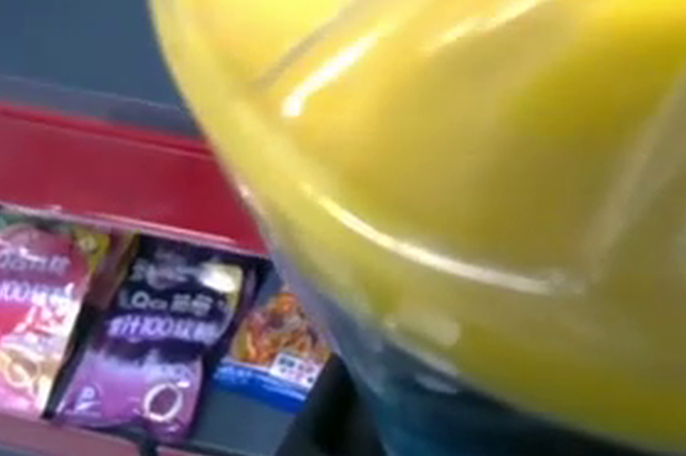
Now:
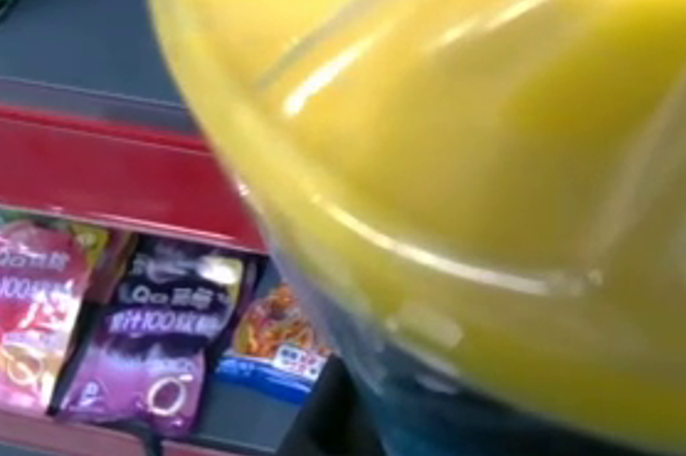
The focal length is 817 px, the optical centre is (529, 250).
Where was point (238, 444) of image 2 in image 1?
[232, 452]
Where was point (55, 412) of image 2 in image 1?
[51, 416]
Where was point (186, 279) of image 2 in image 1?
[185, 286]
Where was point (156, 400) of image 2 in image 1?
[153, 406]
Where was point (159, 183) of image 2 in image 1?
[160, 185]
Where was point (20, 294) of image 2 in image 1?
[20, 297]
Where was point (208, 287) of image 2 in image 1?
[207, 294]
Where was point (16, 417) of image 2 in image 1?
[10, 420]
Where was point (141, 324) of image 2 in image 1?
[140, 329]
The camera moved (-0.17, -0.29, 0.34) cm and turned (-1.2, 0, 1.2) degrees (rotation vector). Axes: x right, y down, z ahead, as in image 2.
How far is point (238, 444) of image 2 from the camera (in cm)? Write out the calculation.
Match in image 1: (232, 452)
Lens distortion: small
Corrected for the turn = (232, 452) rotated by (1.2, 0, -1.2) degrees = (238, 440)
Shift in y = 440 - 444 = -4 px, too small to triangulate
Depth: about 64.0 cm
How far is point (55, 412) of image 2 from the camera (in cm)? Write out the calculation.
Match in image 1: (51, 416)
Lens distortion: small
Corrected for the turn = (51, 416) rotated by (1.2, 0, -1.2) degrees = (56, 408)
Shift in y = 408 - 412 = -4 px, too small to triangulate
Depth: about 66.0 cm
